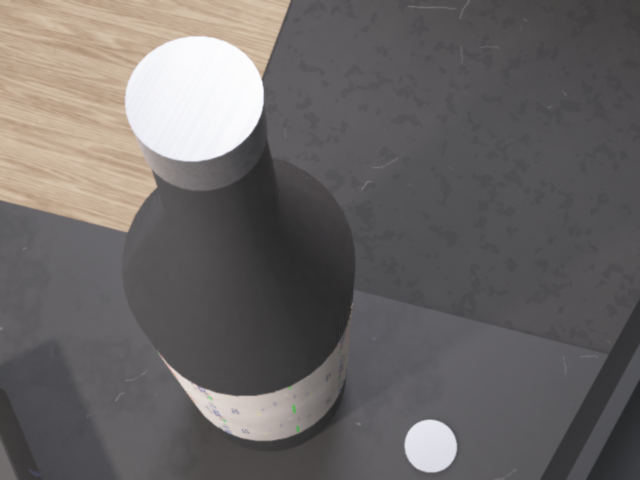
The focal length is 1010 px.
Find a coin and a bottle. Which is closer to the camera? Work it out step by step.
Coin: at (430, 446), depth ≈ 49.0 cm
Bottle: at (235, 252), depth ≈ 27.2 cm
Compare the depths: 27.2 < 49.0
Closer: bottle
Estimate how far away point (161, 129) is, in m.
0.22
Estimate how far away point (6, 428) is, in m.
0.47
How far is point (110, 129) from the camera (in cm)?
142.5
